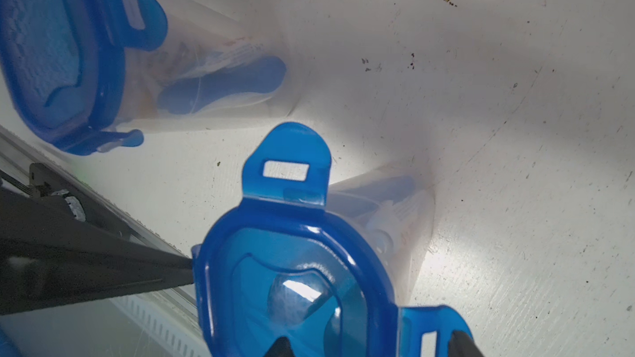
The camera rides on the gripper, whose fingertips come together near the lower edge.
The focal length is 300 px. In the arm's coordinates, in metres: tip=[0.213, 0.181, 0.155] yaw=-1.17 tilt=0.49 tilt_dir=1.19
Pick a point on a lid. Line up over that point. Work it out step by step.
Lid: at (64, 22)
Spot straight below the gripper: (359, 346)
Error right in the picture ≈ -0.130 m
Error up in the picture ≈ 0.108 m
Picture right, in the arm's axes = (cos(yaw), sin(yaw)) = (cos(-1.17), sin(-1.17)) = (0.390, -0.921)
Picture up, in the arm's axes = (-sin(yaw), cos(yaw)) = (0.921, 0.390)
Move = error right × picture right + error up × picture up = -0.130 × (0.390, -0.921) + 0.108 × (0.921, 0.390) = (0.049, 0.162) m
New position = tip + move = (0.213, 0.181) + (0.049, 0.162) = (0.262, 0.343) m
Distance to move = √(0.049² + 0.162²) = 0.169 m
Already lined up (within 0.02 m)? 0.169 ≥ 0.02, so no
